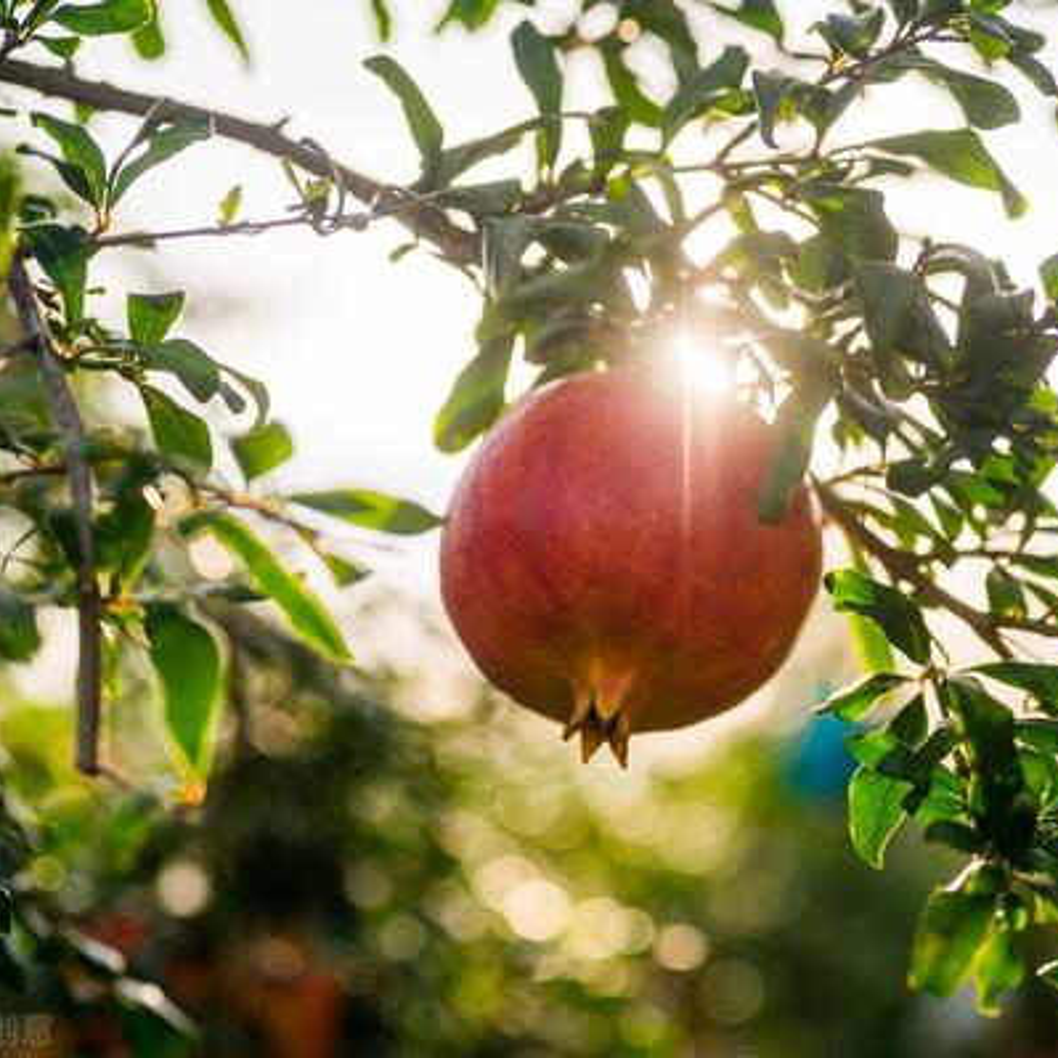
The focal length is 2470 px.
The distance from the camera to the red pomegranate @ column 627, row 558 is 57.1 cm.
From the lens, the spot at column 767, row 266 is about 57.8 cm away.
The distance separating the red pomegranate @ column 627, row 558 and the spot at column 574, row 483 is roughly 2.1 cm.
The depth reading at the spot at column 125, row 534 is 53.4 cm.
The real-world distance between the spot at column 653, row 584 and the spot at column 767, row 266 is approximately 7.9 cm.
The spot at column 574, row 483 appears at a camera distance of 57.3 cm.
